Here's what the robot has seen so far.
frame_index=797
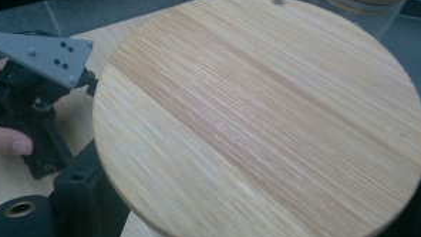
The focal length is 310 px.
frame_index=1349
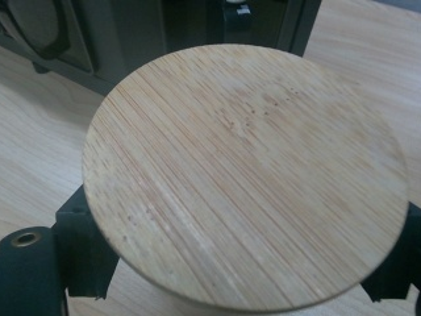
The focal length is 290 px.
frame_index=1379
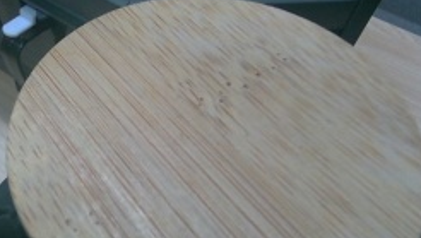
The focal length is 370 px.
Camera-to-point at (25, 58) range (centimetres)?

About 22.1cm.

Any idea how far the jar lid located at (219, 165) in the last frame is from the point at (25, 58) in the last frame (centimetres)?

20.4cm or so.

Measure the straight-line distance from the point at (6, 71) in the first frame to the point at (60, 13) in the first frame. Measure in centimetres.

Straight line: 144.5cm.

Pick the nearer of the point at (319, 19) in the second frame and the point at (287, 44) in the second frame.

It looks like the point at (287, 44) in the second frame is nearer.

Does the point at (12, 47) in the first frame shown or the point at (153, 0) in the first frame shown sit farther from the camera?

Probably the point at (153, 0) in the first frame shown.

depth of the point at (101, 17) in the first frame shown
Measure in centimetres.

Looks like 149.8cm.

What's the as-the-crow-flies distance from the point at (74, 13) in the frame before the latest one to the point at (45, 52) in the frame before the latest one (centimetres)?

~5.3cm

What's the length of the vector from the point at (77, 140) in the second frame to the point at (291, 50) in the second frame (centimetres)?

~18.1cm

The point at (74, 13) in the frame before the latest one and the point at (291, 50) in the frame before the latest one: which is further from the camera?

The point at (291, 50) in the frame before the latest one, I'd say.

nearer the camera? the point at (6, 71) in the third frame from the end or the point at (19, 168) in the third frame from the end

The point at (6, 71) in the third frame from the end sits closer.

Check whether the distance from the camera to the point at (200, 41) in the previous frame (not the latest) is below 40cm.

Yes.

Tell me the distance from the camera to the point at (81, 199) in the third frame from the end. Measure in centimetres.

Maybe 6.5cm.

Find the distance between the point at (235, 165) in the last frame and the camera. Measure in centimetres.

Approximately 6.1cm.

